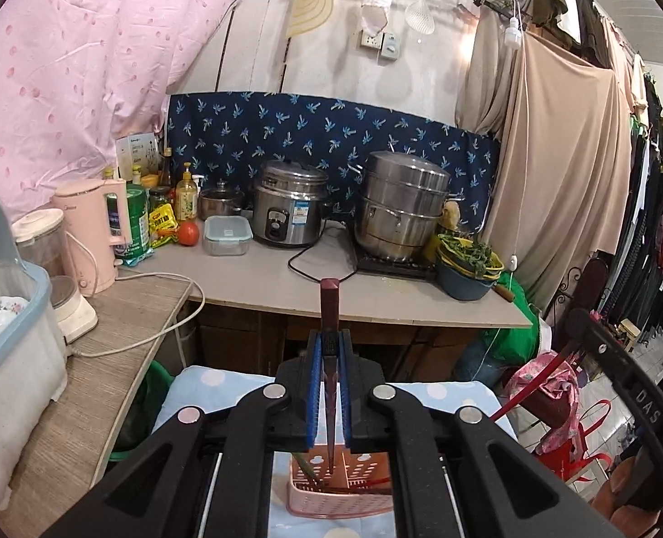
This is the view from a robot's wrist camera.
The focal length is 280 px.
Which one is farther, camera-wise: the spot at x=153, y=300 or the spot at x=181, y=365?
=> spot at x=181, y=365
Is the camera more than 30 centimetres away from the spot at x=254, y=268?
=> Yes
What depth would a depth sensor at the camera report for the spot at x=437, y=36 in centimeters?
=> 89.1
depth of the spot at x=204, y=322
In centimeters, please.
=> 79.6
